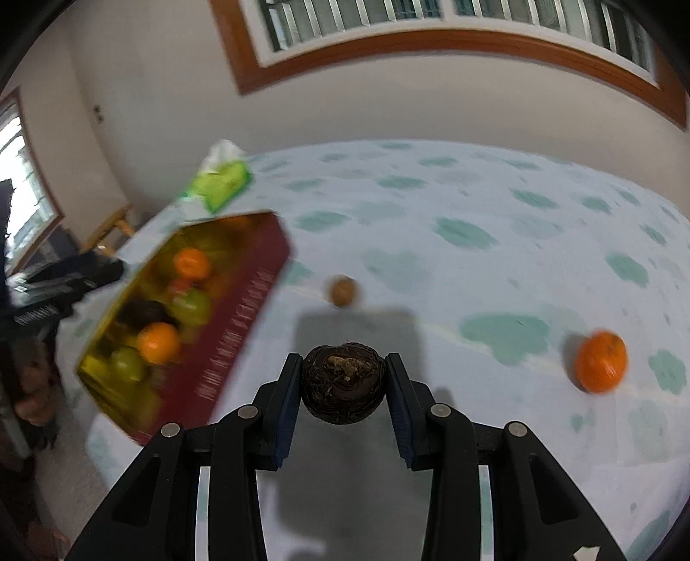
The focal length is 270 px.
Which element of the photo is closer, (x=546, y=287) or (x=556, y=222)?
(x=546, y=287)

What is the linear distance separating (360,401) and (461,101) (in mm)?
735

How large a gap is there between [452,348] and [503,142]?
66.2 cm

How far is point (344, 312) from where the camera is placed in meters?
0.206

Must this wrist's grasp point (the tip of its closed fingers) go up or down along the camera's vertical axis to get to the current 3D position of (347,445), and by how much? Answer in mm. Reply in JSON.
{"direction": "down", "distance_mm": 51}

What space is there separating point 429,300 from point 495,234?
0.371 feet

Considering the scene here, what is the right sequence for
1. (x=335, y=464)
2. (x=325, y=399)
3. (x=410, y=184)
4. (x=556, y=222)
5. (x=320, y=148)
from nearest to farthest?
(x=325, y=399) < (x=335, y=464) < (x=556, y=222) < (x=410, y=184) < (x=320, y=148)

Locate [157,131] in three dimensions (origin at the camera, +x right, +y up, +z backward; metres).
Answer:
(-1.088, 0.947, -1.049)

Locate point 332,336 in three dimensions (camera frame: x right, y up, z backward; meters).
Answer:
(-0.008, -0.031, -0.192)

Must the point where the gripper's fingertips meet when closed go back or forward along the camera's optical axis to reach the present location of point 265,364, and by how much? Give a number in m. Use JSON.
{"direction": "forward", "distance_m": 0.058}

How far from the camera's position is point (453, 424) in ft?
0.220

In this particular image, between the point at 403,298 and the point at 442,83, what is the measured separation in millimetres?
650

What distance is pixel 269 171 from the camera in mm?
514

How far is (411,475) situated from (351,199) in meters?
0.310

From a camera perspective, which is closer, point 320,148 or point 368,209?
point 368,209

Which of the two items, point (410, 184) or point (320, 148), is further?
point (320, 148)

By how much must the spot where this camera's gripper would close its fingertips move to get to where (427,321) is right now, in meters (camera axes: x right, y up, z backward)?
(0.059, 0.017, -0.054)

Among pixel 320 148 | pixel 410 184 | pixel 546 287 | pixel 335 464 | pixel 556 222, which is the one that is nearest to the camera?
pixel 335 464

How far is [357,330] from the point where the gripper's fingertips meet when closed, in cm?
6.4

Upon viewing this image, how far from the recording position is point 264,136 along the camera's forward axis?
0.859 m

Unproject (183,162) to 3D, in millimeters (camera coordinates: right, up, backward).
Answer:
(-907, 741, -1166)

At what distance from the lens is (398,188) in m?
0.330

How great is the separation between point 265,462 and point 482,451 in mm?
64

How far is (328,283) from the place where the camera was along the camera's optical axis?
232 mm

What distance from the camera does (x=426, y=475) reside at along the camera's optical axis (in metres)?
0.114

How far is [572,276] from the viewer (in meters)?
0.174

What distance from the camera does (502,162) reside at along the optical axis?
34.7 cm
